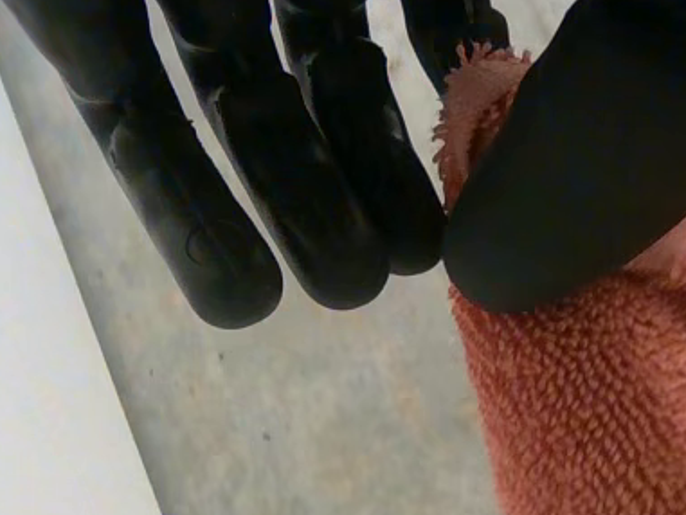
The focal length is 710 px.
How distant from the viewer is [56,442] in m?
0.60

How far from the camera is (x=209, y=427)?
708mm

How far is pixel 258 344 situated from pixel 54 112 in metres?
0.35

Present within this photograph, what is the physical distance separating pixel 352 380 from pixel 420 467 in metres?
0.11

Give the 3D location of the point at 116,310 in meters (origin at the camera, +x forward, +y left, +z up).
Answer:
(0.755, 0.232, -0.056)

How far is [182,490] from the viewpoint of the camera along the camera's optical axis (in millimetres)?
698

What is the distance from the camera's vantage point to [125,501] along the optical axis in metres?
0.65

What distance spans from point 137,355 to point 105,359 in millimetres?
33

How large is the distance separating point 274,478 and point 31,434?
8.70 inches

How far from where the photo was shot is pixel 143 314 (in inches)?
29.51

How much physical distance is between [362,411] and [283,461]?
92 mm

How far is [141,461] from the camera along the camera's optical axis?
2.330 feet

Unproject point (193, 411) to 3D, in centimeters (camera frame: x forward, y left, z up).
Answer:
(71.5, 14.8, -15.5)

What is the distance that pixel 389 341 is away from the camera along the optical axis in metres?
0.70

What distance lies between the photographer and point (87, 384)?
0.69m

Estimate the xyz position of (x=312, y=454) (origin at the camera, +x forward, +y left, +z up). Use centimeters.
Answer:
(68.5, 2.9, -19.3)

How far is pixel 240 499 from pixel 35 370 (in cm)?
22.1

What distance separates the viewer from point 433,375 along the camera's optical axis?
0.69 meters
